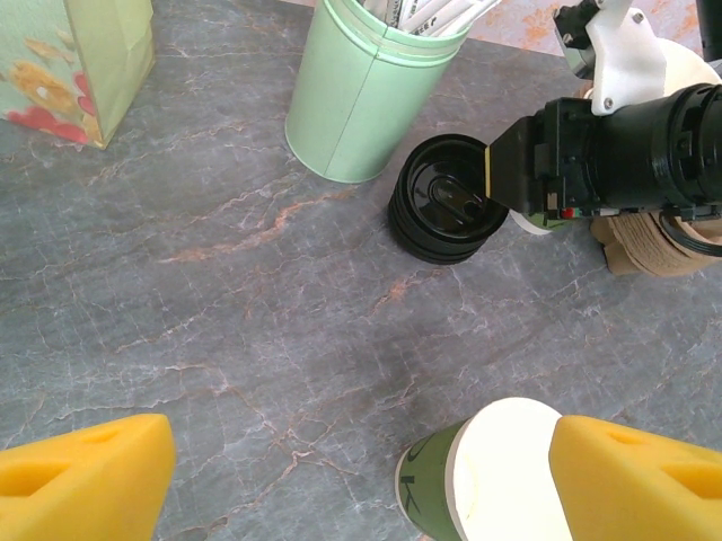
> keeping the gripper still, which horizontal direction in the frame should the floral gift bag at (x=76, y=56) go to line up with it?
right
> The floral gift bag at (x=76, y=56) stays put; if you carried the black lid there, would you move it right or left across the image?
left
> down or up in the image to keep the gripper away from the floral gift bag at (x=76, y=56)?
down
> I need the image direction: is the black lid up or down from the floral gift bag at (x=76, y=56) in this shot?
down
